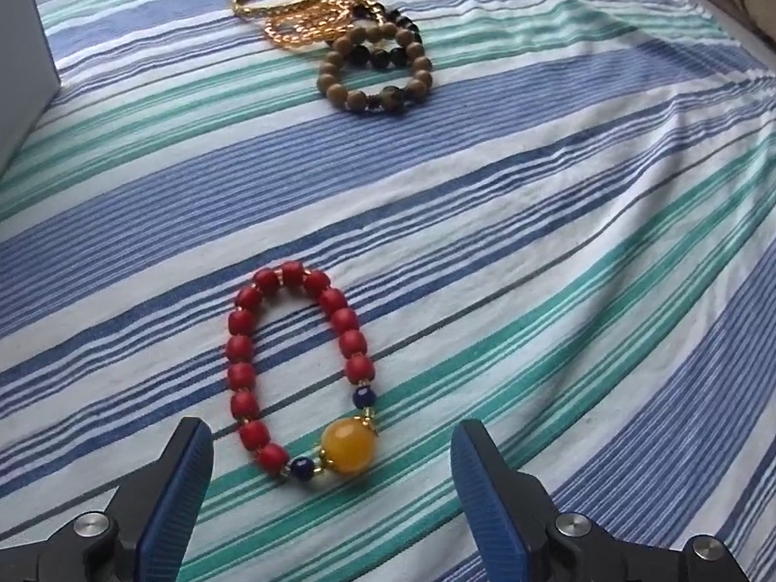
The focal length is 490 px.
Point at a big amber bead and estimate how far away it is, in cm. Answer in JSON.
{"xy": [347, 442], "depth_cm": 14.4}
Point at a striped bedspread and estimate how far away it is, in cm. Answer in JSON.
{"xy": [572, 252], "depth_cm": 20.4}
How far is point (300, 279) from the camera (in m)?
0.182
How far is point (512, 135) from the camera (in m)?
0.242
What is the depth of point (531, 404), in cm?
16.2
